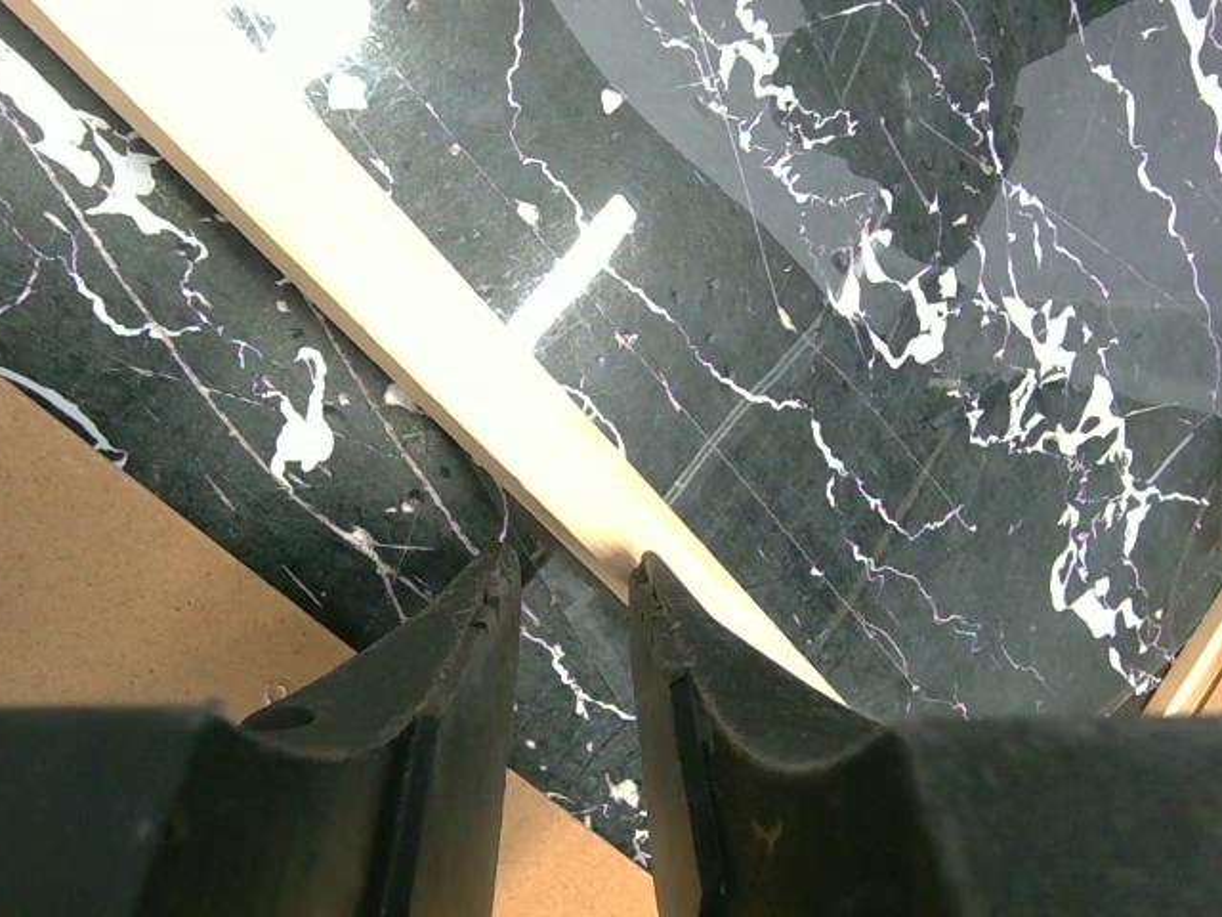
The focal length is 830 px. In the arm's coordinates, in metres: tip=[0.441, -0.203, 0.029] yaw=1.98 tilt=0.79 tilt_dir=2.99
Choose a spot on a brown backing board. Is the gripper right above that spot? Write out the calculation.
Brown backing board: pixel (2, 581)
Spot straight below the gripper: (531, 540)
Offset right in the image ≈ -0.086 m
Offset up in the image ≈ 0.008 m, after correcting for the viewing angle (in raw pixels, the point is below the landing spot)
Image right, in the arm's axes = (cos(yaw), sin(yaw)) = (cos(1.98), sin(1.98)) = (-0.398, 0.917)
Image up, in the arm's axes = (-sin(yaw), cos(yaw)) = (-0.917, -0.398)
Move = offset right × image right + offset up × image up = -0.086 × (-0.398, 0.917) + 0.008 × (-0.917, -0.398) = (0.027, -0.082) m
New position = tip + move = (0.441, -0.203) + (0.027, -0.082) = (0.468, -0.285) m
Length of the move = √(0.027² + (-0.082)²) = 0.086 m
Lined up (within 0.02 m)? 0.086 ≥ 0.02, so no
